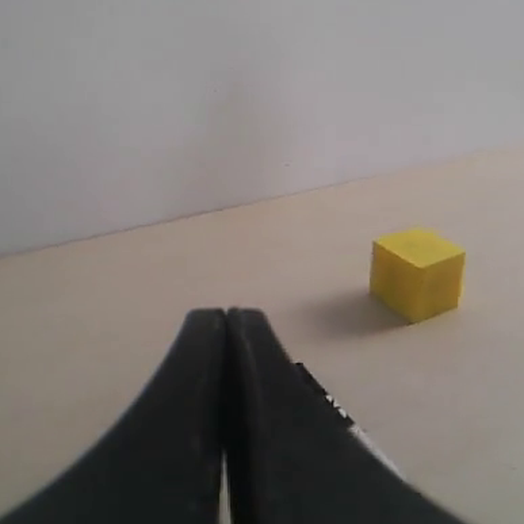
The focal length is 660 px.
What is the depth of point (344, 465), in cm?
7.1
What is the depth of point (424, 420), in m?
0.500
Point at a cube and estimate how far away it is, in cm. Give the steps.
Position in the image: (419, 276)
Opposite edges: (370, 276), (463, 276)
Apparent size = 463 - 370 = 93 px
Real size ~ 8.5 cm
Distance from the camera = focal length * real size / apparent size = 660 * 8.5 / 93 = 60.3 cm
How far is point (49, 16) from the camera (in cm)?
65.4
